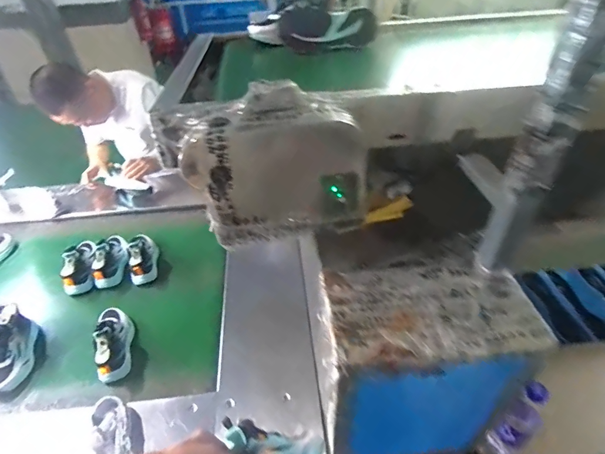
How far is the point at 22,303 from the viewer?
112.2cm

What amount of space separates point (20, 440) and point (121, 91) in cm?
113.6

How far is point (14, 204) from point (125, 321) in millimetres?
878

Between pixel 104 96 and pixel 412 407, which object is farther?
pixel 104 96

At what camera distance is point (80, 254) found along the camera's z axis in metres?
1.16

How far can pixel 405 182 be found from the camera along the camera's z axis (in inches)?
26.28

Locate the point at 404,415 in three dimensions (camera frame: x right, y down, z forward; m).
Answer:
(0.232, 0.426, 0.836)

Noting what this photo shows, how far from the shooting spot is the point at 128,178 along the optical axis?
1.45m

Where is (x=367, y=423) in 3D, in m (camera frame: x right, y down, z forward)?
(0.153, 0.457, 0.862)

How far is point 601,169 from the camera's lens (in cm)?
77.8

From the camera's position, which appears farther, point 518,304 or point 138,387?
point 138,387

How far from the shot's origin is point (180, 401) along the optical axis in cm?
86.1

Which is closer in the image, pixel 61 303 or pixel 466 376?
pixel 466 376

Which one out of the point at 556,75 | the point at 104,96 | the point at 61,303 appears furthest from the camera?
the point at 104,96

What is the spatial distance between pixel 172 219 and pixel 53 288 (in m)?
0.46

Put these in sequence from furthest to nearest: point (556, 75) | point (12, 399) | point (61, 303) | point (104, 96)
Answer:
point (104, 96)
point (61, 303)
point (12, 399)
point (556, 75)

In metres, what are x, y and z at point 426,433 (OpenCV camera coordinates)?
(0.265, 0.442, 0.792)

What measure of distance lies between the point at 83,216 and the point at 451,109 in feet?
4.53

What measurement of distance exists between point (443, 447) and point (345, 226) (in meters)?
0.52

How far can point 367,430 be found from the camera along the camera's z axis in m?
0.85

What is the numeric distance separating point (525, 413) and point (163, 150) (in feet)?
2.62

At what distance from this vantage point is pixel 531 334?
0.50m

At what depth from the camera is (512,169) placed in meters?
0.49
